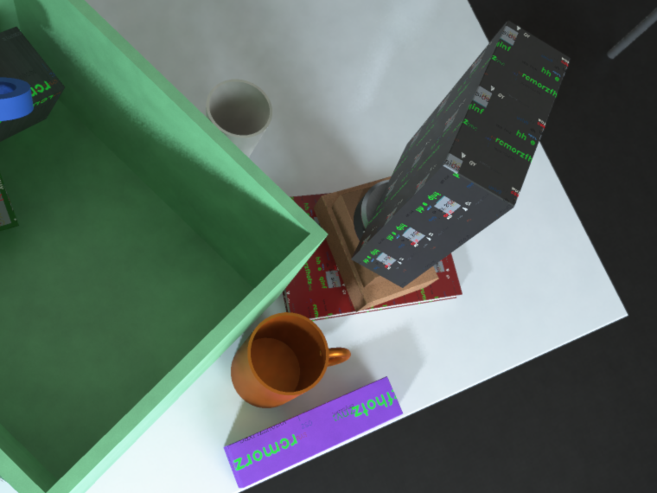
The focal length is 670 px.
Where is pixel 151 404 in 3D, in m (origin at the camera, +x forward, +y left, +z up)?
(0.498, 0.130, -0.116)

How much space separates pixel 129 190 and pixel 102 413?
249 mm

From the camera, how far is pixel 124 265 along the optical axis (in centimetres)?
74.3

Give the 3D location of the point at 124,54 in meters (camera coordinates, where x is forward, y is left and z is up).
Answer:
(0.585, 0.176, 0.166)

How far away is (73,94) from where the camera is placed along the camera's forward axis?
739 millimetres

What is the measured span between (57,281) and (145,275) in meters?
0.09

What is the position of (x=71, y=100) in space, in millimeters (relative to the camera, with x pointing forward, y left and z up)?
(758, 288, 163)

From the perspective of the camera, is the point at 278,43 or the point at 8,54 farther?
the point at 278,43

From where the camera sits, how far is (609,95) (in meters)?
2.14

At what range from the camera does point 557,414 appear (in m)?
1.72

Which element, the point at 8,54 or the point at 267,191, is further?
the point at 8,54

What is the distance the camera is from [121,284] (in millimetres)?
735

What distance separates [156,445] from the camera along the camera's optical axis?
695 mm

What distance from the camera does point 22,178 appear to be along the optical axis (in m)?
0.74

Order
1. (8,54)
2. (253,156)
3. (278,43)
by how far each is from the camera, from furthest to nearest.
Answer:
(278,43) > (253,156) > (8,54)

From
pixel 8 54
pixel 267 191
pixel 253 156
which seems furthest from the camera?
pixel 253 156

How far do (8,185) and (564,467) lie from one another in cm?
146.3

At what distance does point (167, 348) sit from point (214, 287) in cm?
8.6

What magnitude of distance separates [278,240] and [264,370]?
0.605 ft

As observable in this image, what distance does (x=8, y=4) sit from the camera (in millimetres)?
669

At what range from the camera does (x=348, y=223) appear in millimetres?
743

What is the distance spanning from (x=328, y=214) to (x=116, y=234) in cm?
23.8
